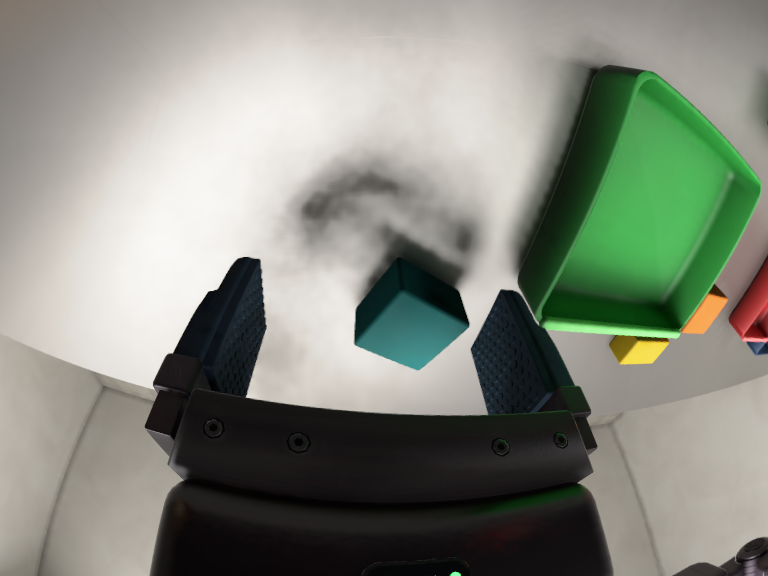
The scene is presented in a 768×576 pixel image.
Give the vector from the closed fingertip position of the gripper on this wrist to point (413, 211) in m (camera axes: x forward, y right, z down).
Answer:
(0.005, 0.015, -0.042)

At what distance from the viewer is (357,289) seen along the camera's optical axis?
16.1 centimetres

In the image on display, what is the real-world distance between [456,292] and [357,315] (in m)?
0.051

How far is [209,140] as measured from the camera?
0.110 meters

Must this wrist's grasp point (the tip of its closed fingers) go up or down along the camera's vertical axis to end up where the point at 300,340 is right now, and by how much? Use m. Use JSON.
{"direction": "down", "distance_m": 0.022}

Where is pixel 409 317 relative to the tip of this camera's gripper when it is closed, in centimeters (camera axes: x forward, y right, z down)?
(0.6, 1.3, 0.4)

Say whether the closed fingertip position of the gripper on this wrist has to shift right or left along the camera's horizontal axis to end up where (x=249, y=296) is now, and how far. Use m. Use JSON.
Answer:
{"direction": "left", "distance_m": 0.044}

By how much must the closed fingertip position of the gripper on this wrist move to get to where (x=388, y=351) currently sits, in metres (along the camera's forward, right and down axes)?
(0.020, 0.004, 0.021)

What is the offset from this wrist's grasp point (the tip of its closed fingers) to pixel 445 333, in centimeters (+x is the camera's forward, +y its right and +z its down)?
(1.3, 3.1, 1.2)

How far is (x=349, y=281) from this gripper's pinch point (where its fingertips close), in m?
0.033

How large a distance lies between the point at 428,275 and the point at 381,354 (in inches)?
1.74

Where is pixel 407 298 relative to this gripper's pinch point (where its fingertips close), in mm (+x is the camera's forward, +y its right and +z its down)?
(-1, 12, -5)

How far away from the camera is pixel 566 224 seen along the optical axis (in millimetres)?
114

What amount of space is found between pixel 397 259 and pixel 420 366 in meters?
0.056

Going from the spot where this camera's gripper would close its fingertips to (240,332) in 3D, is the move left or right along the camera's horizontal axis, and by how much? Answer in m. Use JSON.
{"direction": "left", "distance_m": 0.044}

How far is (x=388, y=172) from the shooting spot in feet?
0.408

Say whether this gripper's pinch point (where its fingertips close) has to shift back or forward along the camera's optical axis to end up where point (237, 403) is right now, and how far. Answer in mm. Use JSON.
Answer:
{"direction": "back", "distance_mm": 71}

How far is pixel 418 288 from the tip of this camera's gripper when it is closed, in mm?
20

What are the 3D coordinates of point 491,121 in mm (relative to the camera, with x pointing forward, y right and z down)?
(111, 43, -66)

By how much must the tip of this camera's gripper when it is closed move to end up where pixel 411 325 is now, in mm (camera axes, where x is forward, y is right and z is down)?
(9, 14, 7)
